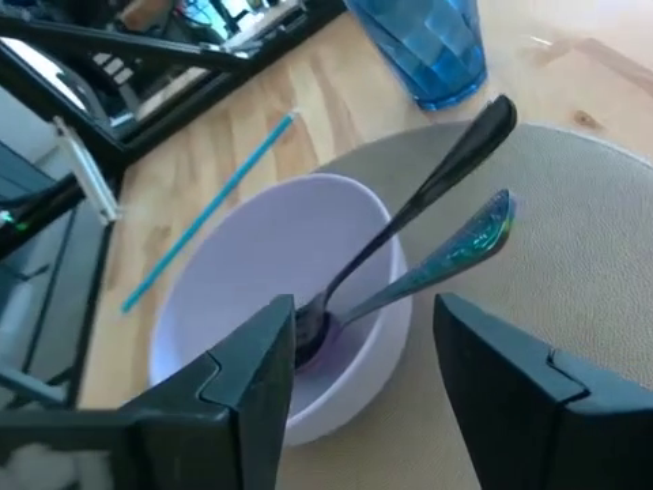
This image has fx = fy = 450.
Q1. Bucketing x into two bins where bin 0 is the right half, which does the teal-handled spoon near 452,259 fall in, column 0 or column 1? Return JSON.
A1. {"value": "column 0"}

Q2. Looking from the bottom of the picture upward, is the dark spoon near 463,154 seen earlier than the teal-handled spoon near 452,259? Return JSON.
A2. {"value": "no"}

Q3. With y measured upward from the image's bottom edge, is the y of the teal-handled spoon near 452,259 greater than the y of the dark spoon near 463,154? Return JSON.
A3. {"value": "no"}

